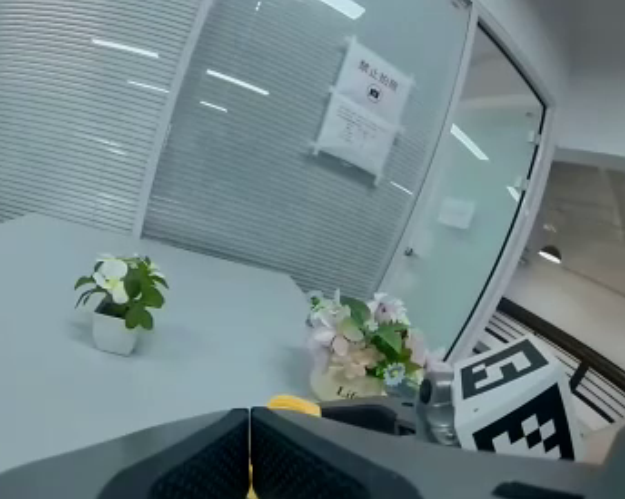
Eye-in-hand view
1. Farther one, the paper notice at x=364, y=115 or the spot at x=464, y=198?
The spot at x=464, y=198.
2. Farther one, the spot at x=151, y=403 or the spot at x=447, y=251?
The spot at x=447, y=251.
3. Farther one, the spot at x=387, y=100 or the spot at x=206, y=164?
The spot at x=387, y=100.
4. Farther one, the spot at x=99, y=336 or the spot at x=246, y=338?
The spot at x=246, y=338.
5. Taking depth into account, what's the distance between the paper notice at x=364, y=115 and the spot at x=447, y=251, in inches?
36.1 inches.
